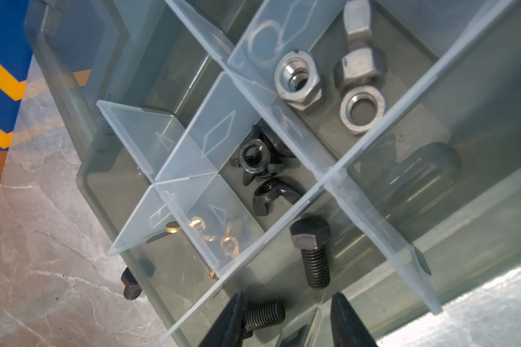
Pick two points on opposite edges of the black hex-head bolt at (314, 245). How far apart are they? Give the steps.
Real size ≈ 4.5 cm
Edges: (305, 217), (327, 286)
Size in the image = √((327 − 305)² + (286 − 217)²) = 72 px
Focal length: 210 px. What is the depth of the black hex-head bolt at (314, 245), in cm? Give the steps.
Distance from the camera = focal length × real size ÷ size in the image = 210 × 4.5 ÷ 72 = 13.1 cm
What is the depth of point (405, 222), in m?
0.126
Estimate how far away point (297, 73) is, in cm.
11.6
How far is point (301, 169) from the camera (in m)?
0.145
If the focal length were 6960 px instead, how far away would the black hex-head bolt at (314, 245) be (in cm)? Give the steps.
Distance from the camera = focal length × real size ÷ size in the image = 6960 × 4.5 ÷ 72 = 435.0 cm
